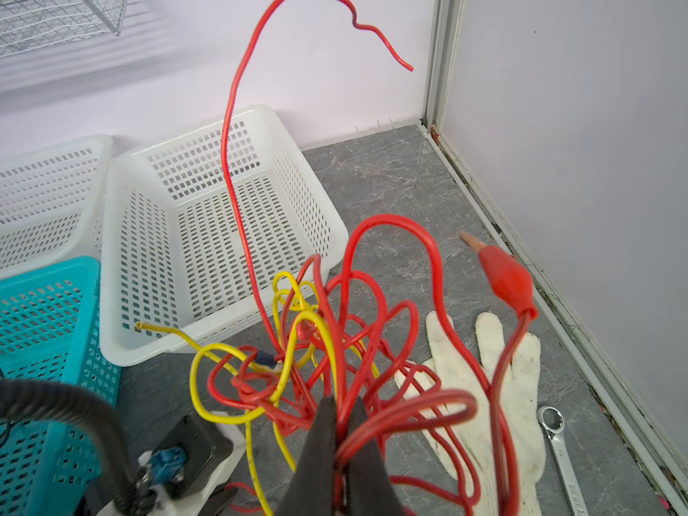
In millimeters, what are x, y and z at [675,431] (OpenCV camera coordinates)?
(337, 166, 307)

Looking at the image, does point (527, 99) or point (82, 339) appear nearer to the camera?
point (82, 339)

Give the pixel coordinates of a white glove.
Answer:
[493,355]

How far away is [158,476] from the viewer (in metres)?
0.173

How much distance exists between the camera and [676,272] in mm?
269

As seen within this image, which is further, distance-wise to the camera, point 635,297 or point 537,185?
point 537,185

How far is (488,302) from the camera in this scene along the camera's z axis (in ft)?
1.209

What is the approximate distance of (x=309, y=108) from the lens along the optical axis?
1.820 ft

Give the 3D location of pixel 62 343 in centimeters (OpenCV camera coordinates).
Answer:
(-38.3, 10.9, 38.9)

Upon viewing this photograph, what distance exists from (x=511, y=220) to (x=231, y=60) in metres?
0.520

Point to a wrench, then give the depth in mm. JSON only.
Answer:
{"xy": [560, 446], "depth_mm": 282}

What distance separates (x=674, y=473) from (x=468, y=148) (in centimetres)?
46.1

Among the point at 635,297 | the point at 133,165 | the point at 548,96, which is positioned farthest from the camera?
the point at 133,165

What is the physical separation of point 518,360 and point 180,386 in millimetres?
389

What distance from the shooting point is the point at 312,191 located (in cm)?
36.0

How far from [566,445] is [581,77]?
0.349 metres

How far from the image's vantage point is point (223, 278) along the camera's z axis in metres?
0.419

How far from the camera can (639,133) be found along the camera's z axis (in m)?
0.268

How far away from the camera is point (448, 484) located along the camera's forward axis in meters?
0.279

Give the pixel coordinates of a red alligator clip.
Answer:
[506, 276]
